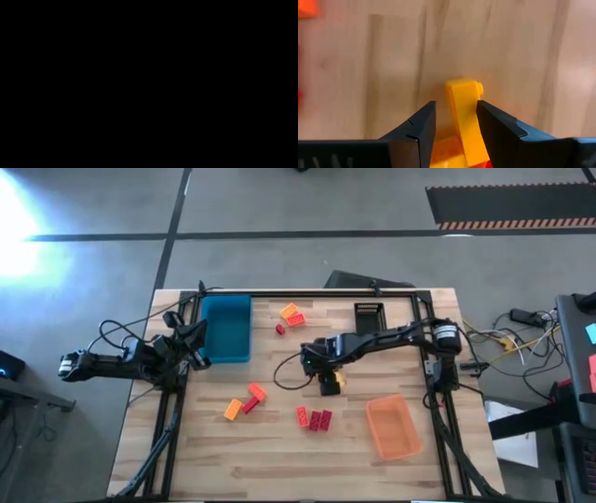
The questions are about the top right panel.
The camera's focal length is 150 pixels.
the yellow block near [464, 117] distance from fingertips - 0.3in
